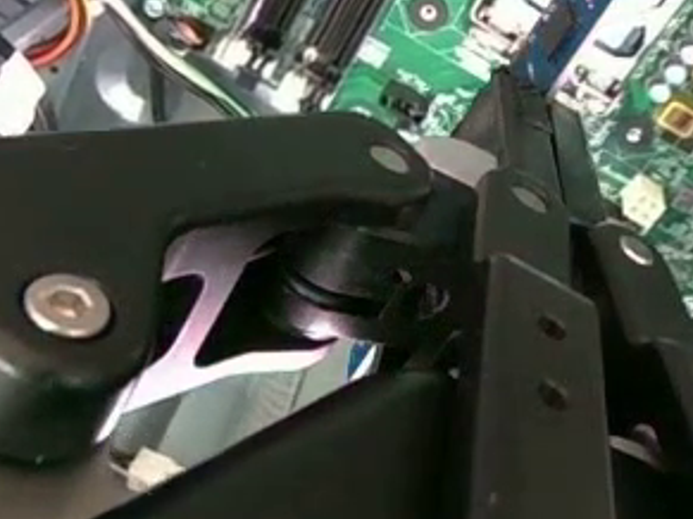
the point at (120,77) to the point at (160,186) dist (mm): 244
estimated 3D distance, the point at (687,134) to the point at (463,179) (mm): 177
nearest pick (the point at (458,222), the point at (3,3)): point at (458,222)
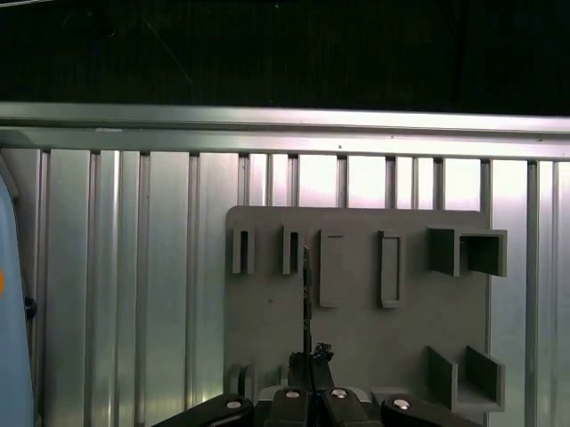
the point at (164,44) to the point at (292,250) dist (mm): 1019
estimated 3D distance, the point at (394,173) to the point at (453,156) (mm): 52
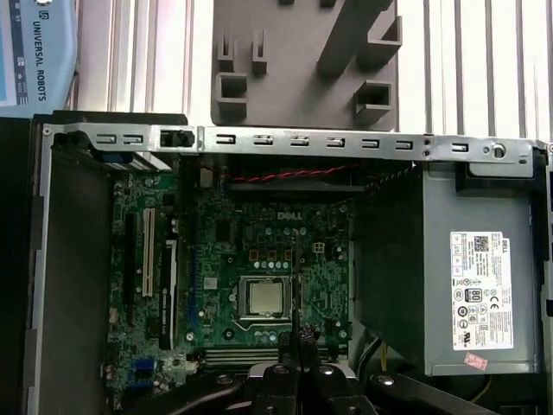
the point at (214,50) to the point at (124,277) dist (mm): 257
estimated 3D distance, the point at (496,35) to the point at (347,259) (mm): 327
